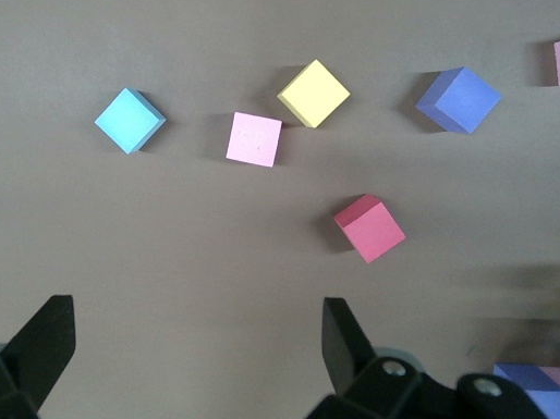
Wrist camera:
To slide the red-pink block at (367,223) away from the pink block at (254,140), which way do I push it, right or left, from the camera's view?
(A) right
(B) left
A
Would a person facing the camera see the pink block at (254,140) to the right of the red-pink block at (367,223)?
(A) no
(B) yes
B
If this photo were flipped upside down, would the yellow block at (314,93) appear above the red-pink block at (367,223)?
(A) no
(B) yes
A
